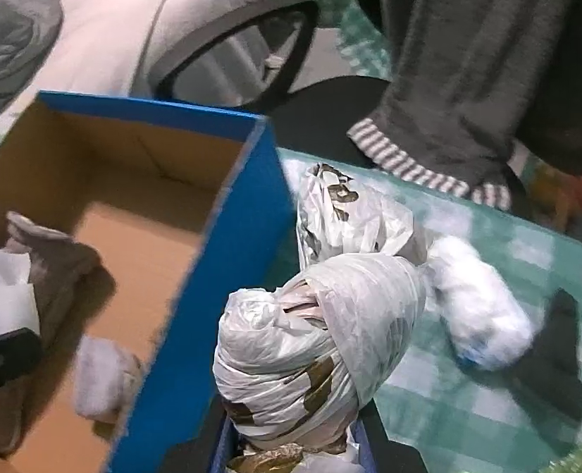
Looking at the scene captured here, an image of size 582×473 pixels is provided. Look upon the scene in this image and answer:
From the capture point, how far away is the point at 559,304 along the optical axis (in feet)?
0.816

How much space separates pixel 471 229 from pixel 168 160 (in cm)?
24.3

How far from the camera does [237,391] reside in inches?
3.60

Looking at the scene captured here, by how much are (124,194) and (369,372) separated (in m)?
0.340

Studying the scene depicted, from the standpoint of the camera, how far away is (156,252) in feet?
1.143

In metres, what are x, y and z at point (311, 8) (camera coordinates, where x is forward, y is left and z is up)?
(0.635, -0.031, 0.370)

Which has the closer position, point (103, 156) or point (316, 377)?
point (316, 377)

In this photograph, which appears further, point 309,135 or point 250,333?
point 309,135

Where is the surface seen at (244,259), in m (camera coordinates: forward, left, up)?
(0.271, 0.029, -0.014)

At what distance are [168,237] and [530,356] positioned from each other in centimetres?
28.7

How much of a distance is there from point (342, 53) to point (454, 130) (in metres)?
0.974

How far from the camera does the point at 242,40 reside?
120.5 cm

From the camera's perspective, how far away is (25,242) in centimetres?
28.7

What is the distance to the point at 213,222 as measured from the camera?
0.219m

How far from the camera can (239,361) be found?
9.0 centimetres

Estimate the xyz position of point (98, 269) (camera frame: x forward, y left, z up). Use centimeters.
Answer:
(35.1, 16.6, -2.5)

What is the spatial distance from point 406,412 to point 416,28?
50.4cm

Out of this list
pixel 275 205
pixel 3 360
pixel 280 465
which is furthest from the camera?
pixel 275 205

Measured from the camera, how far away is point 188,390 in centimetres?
24.1

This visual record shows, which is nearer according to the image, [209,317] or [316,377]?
[316,377]

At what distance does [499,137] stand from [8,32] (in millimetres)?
1085

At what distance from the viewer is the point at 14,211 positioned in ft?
1.069

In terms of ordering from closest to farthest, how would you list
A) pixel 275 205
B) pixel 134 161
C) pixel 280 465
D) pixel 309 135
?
1. pixel 280 465
2. pixel 275 205
3. pixel 134 161
4. pixel 309 135
